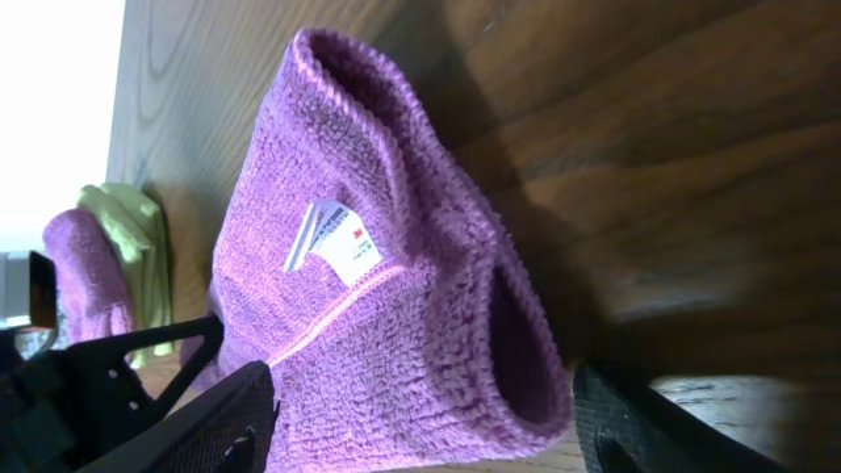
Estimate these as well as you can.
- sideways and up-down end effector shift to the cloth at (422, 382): right: 0.1 cm / up: 0.2 cm
